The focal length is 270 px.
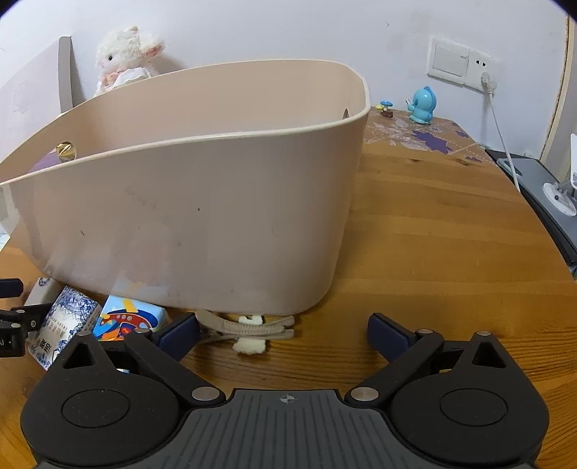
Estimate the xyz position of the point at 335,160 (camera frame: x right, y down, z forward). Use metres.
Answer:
(0.016, -0.030, 0.082)

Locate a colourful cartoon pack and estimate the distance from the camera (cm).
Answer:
(130, 318), 13.9 cm

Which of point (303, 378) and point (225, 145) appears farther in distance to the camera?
point (303, 378)

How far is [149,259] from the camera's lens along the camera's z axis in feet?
0.37

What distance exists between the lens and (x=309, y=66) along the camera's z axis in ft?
0.66

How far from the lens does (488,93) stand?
0.37 m

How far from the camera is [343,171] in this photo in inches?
3.50

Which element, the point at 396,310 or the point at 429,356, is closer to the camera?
the point at 429,356

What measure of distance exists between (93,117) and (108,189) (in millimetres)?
262

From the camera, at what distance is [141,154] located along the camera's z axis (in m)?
0.07

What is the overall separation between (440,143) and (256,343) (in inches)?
15.67

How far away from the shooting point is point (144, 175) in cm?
7.5

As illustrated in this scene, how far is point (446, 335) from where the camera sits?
0.15m

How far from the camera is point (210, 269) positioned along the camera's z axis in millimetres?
117

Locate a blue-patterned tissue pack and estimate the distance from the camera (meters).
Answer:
(61, 320), 0.134 meters

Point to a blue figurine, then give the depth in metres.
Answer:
[422,105], 0.379 metres

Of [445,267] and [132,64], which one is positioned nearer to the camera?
[445,267]

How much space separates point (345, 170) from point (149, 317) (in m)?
0.13

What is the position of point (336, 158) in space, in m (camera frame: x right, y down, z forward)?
(0.016, -0.030, 0.081)

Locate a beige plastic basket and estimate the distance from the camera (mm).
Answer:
(202, 216), 90 mm

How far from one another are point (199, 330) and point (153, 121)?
24.4 centimetres
